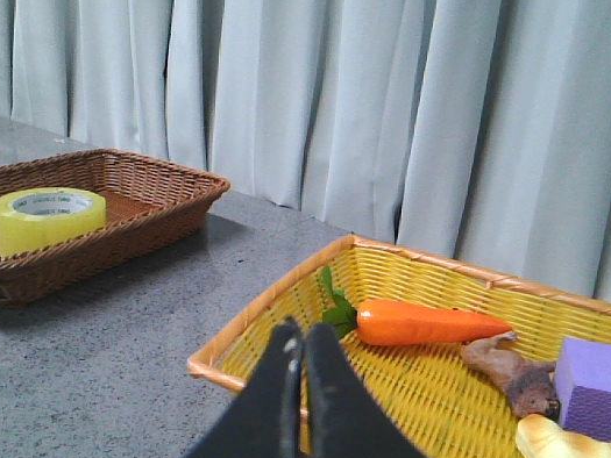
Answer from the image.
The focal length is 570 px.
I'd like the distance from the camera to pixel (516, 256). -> The camera is 68.8 centimetres from pixel (516, 256).
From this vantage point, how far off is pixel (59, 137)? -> It's roughly 108.9 centimetres from the lens.
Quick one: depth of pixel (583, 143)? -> I'd say 61.1 centimetres.
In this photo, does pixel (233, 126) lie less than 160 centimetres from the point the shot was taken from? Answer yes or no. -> Yes
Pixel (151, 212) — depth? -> Close to 60.7 centimetres.
